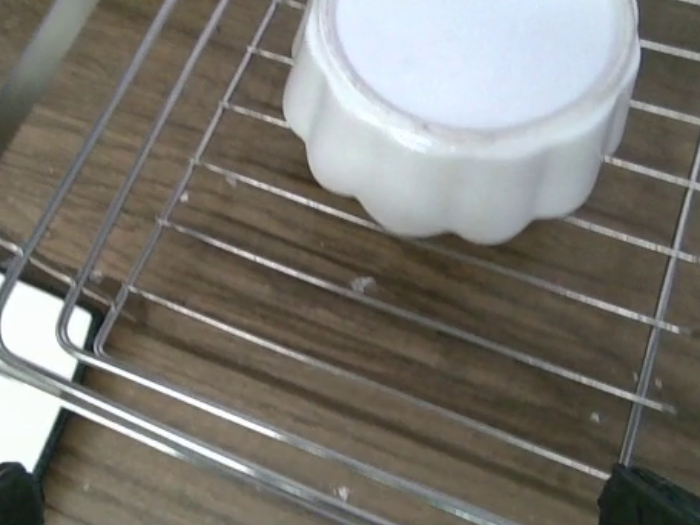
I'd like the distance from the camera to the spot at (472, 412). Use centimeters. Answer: approx. 24.2 centimeters
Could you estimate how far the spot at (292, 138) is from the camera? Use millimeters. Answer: approx. 281 millimeters
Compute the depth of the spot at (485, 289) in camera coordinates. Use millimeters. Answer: approx. 259 millimeters
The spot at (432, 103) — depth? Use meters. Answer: approx. 0.205 meters
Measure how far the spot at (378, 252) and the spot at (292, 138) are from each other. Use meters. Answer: approx. 0.069 meters
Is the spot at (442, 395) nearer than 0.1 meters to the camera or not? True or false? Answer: false
